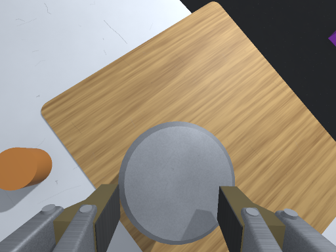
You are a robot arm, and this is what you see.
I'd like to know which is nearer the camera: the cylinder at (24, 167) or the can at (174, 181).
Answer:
The can
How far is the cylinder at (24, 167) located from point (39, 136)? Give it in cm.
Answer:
4.4 centimetres
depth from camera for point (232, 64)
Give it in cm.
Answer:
24.5 centimetres
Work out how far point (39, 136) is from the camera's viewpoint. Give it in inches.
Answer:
7.7 inches
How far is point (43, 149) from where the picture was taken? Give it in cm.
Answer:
19.5 centimetres
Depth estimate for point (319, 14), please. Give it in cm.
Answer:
123.6 centimetres
